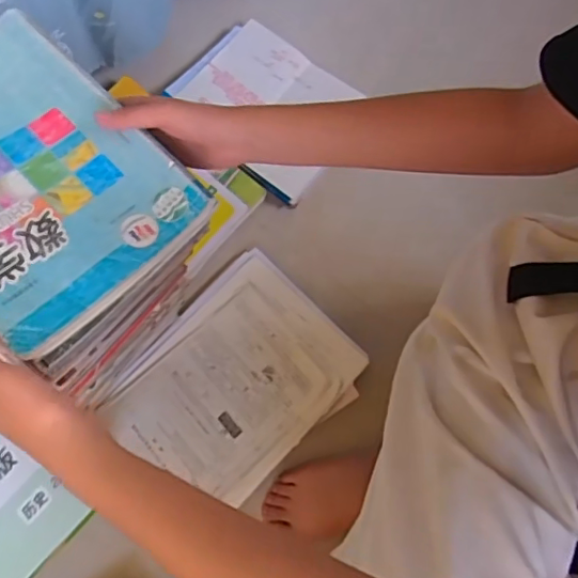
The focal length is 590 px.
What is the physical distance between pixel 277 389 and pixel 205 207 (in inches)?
14.99

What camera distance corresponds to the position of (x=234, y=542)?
339 mm

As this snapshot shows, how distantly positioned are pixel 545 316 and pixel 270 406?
0.41 metres

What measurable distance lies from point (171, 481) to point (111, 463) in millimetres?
37

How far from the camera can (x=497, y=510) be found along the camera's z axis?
43.0 centimetres

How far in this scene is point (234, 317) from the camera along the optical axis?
2.638 feet

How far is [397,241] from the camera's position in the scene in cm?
87.9

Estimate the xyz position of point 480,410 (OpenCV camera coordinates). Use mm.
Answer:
(136, 84, 462)

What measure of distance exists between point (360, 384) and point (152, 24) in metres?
0.56

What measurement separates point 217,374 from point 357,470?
0.686 feet

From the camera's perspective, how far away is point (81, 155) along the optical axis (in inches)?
18.24

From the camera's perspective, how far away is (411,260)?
879 millimetres

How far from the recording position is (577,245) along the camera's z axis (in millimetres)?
476

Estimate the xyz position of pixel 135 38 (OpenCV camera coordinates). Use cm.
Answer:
(-21.6, -35.0, 77.2)

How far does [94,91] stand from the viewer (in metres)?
0.47

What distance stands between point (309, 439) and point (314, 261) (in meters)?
0.24

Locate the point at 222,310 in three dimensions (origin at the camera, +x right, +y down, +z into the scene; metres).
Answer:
(-0.093, 0.023, 0.805)

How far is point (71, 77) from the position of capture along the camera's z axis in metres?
0.47
